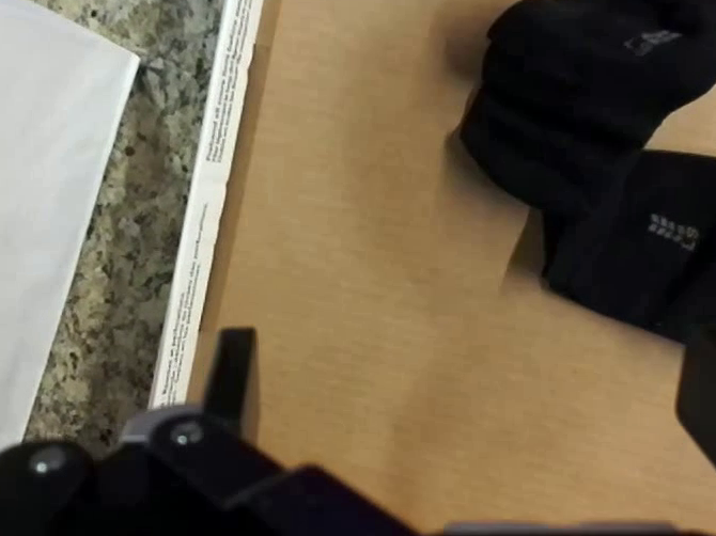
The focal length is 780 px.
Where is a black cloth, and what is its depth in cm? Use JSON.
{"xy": [658, 261], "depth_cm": 36.6}
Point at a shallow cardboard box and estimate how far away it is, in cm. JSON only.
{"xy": [473, 396], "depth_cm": 39.8}
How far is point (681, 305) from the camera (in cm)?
36.5
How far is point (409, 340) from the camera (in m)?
0.40
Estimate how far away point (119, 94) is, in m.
0.41
